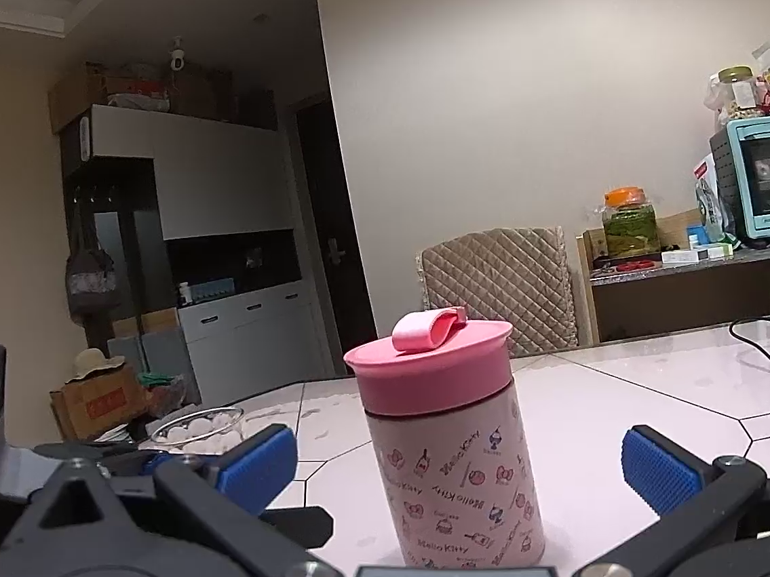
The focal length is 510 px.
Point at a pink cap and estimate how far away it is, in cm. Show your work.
Pixel: (439, 360)
Endpoints: (356, 375), (506, 347)
Span in the image = sqrt((506 - 356)^2 + (375 - 347)^2) = 153 px
Physical span: about 7.3 cm
Depth = focal length * physical span / span in the image = 510 * 7.3 / 153 = 24.3 cm
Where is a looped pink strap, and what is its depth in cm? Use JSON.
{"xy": [420, 332], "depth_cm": 24.0}
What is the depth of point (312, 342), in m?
3.14
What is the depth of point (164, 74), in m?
2.19
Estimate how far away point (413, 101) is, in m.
1.46
